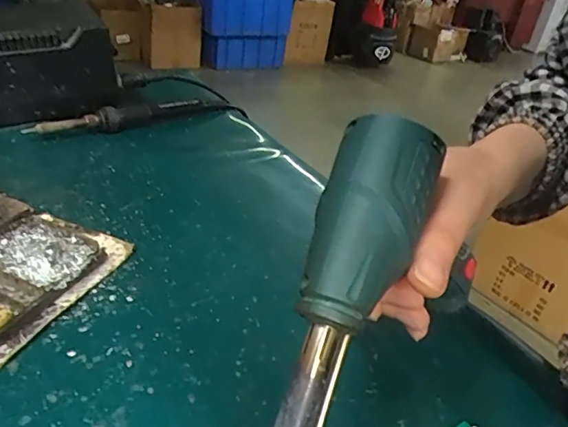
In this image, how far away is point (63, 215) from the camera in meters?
0.370

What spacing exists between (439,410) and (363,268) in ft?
0.432

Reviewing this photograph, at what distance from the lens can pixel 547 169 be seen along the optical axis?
32.1 centimetres

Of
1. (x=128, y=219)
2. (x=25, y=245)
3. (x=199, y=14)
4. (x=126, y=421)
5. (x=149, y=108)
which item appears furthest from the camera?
(x=199, y=14)

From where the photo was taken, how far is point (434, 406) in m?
0.268

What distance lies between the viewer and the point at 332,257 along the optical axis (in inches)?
7.37

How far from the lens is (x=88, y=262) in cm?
30.9

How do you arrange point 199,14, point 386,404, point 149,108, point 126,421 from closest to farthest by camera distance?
point 126,421
point 386,404
point 149,108
point 199,14

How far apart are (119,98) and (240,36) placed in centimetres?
246.5

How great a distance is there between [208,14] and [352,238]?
107.73 inches

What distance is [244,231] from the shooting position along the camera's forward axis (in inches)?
15.14

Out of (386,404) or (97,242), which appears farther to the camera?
(97,242)

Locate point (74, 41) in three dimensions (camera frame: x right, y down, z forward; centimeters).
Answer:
(-19.3, -15.8, 45.6)

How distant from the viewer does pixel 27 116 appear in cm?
47.3

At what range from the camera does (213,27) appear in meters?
2.695

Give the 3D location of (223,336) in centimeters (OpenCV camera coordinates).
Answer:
(-3.6, 7.2, 29.2)

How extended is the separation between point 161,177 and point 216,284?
0.476ft

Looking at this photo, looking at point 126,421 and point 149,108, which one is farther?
point 149,108

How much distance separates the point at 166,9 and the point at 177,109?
2358mm

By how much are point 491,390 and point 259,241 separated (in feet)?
0.603

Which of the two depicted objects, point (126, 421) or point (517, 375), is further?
point (517, 375)

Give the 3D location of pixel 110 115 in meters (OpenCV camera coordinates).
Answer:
(-0.170, -0.096, 0.484)

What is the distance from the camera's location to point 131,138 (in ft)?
1.591
